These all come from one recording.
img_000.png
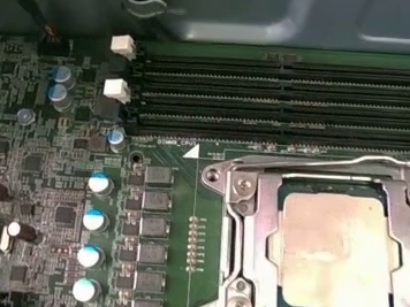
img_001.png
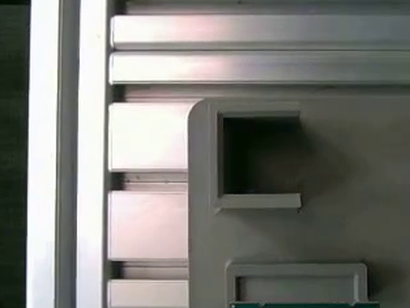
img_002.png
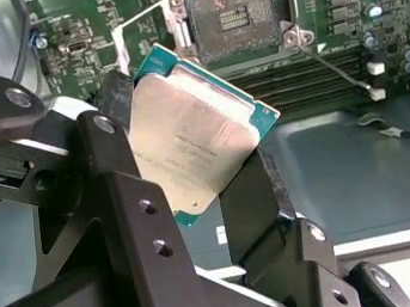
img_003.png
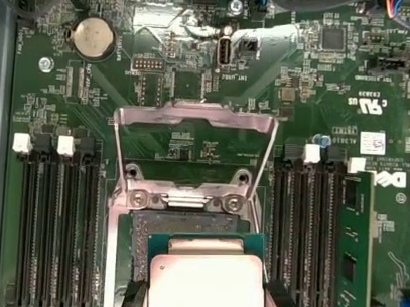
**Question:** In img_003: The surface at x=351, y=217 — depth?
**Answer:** The camera is 19.2 cm from the surface at x=351, y=217.

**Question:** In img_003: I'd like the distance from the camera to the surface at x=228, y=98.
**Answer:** About 20.4 cm from the camera.

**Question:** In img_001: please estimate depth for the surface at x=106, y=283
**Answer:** 23.9 cm, roughly.

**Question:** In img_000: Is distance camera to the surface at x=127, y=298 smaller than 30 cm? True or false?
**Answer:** True.

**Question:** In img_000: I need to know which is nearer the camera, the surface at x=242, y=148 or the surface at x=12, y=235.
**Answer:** The surface at x=12, y=235 is closest.

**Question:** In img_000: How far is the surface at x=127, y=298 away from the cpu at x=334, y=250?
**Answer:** Looks like 8.0 cm.

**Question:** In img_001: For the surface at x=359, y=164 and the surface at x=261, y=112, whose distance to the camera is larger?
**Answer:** The surface at x=359, y=164 is the farther one.

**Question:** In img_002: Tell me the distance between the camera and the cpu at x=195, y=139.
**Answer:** About 14.7 cm.

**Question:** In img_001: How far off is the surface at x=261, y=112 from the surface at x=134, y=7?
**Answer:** About 9.4 cm apart.

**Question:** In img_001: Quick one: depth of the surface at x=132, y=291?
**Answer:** It's 23.5 cm away.

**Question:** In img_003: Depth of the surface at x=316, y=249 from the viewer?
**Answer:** Around 20.4 cm.

